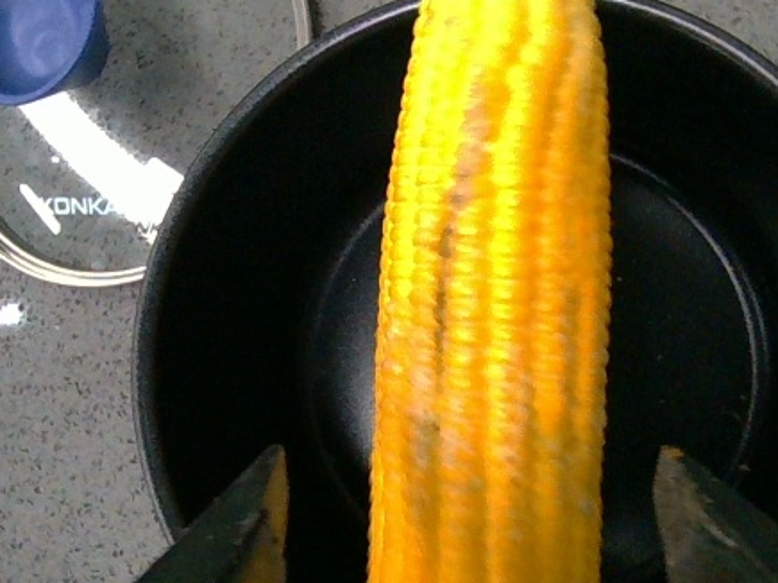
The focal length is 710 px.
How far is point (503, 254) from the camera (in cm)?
12.1
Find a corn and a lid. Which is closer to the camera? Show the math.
Corn: pixel (483, 571), depth ≈ 12.0 cm
Lid: pixel (63, 179), depth ≈ 28.9 cm
Comparison: 12.0 < 28.9
Closer: corn
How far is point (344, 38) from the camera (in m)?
0.17
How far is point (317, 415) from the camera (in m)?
0.24
